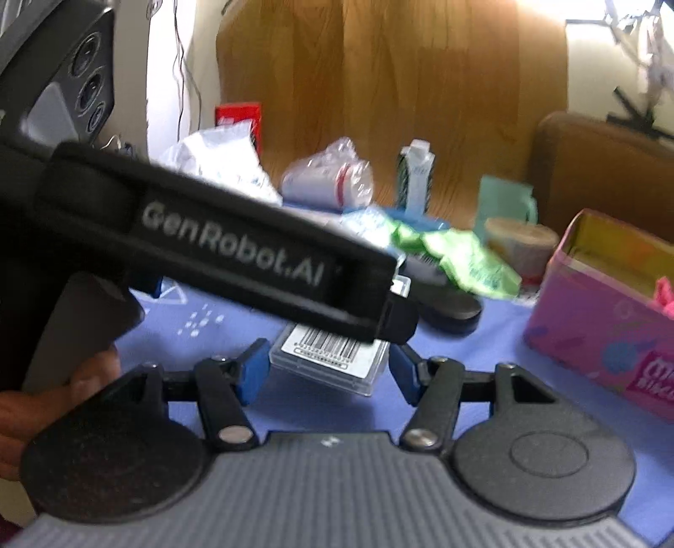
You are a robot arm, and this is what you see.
State how much farther from the camera the spot at pixel x=259, y=181 is than the spot at pixel x=582, y=382.
[A] 265 millimeters
[B] 131 millimeters
[C] 65 millimeters
[D] 537 millimeters

A

Estimate the camera's range to the spot at pixel x=318, y=21.
[A] 484 millimeters
[B] 846 millimeters
[C] 2584 millimeters
[D] 1478 millimeters

A

Along the viewing direction, how far away is the spot at pixel x=506, y=238?
[A] 269 millimeters
[B] 1173 millimeters
[C] 2448 millimeters
[D] 562 millimeters

A

How far away does the spot at pixel x=481, y=146 sit from the point where this was shot?
[A] 1426 millimeters
[B] 447 millimeters
[C] 798 millimeters

B

What's the depth of the spot at pixel x=372, y=215 in this frame?
[A] 329 millimeters
[B] 153 millimeters

A

Could you estimate how far the spot at pixel x=237, y=22 is from the camera?
[A] 375 millimeters
[B] 552 millimeters
[C] 255 millimeters

B

Measure the spot at pixel x=481, y=146 to the spot at pixel x=372, y=215, straight line.
[A] 149 millimeters
[B] 80 millimeters
[C] 42 millimeters
[D] 279 millimeters

D

